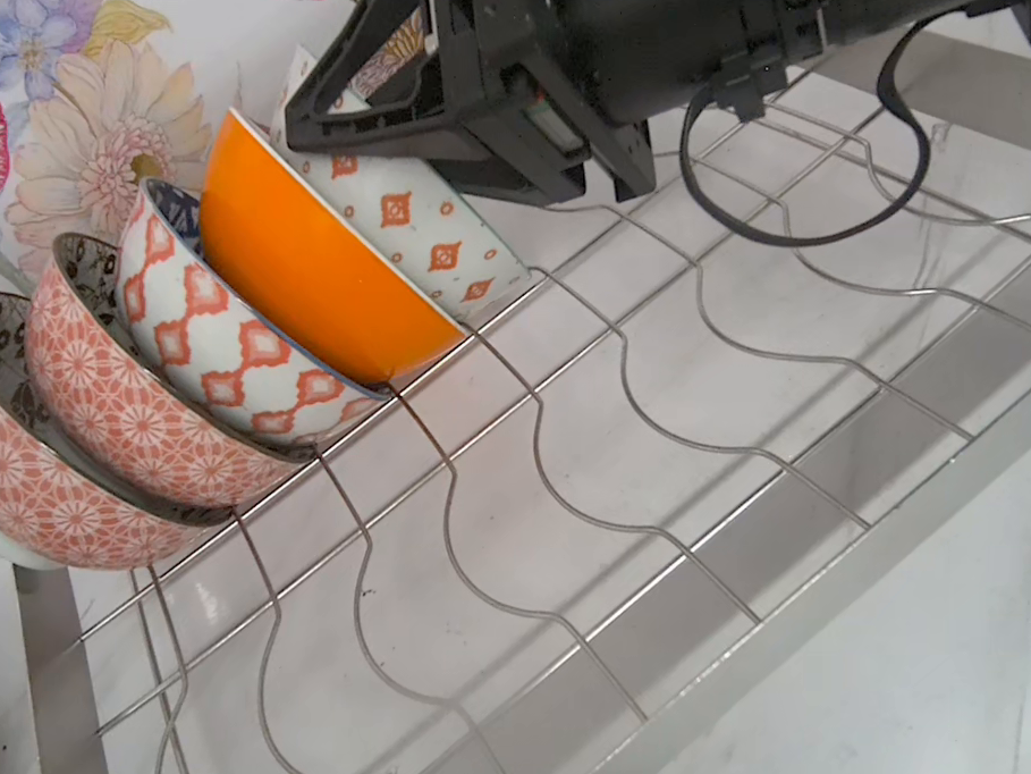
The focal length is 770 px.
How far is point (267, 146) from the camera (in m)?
0.233
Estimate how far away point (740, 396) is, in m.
0.285
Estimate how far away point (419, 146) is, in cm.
21.3
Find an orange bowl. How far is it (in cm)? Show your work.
Location: (299, 264)
Opposite edges: (259, 312), (346, 223)
Apparent size = √((346 - 259)² + (312 - 223)²) = 124 px
True size ≈ 4.0 cm
Depth = focal length · true size / apparent size = 770 · 4.0 / 124 = 24.8 cm
